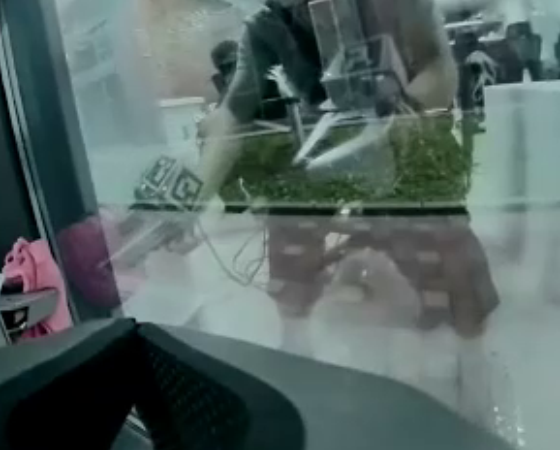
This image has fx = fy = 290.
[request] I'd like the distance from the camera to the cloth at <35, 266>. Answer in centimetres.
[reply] 25.0
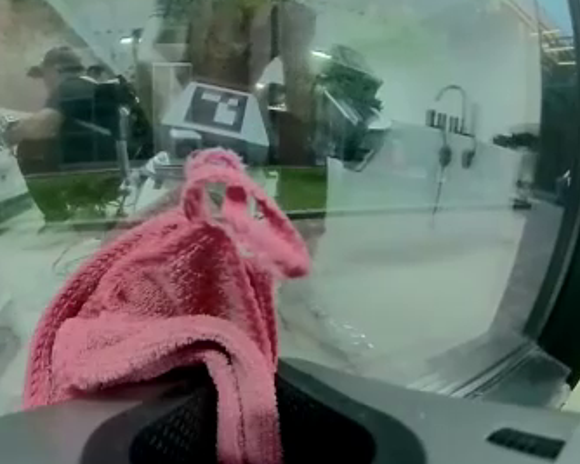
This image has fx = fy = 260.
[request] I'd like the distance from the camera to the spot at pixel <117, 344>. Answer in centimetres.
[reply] 6.8
